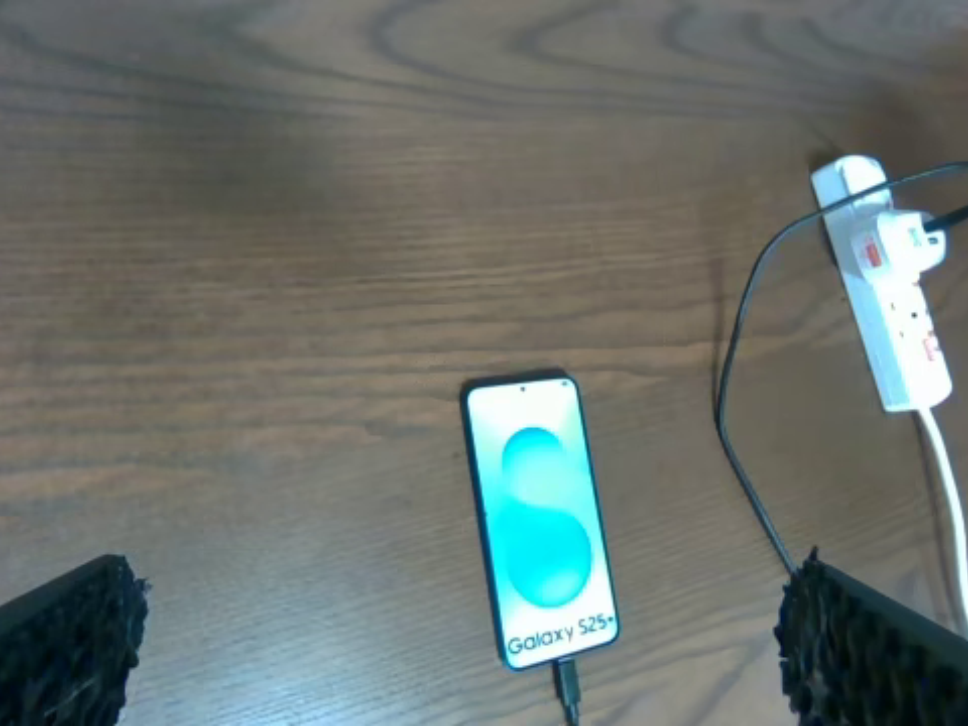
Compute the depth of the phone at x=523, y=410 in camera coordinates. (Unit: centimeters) roughly 38.3 centimeters
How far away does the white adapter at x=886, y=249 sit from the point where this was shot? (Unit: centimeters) roughly 47.4 centimeters
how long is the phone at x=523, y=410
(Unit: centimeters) roughly 15.9 centimeters
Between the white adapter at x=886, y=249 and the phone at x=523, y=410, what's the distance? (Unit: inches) roughly 12.1 inches
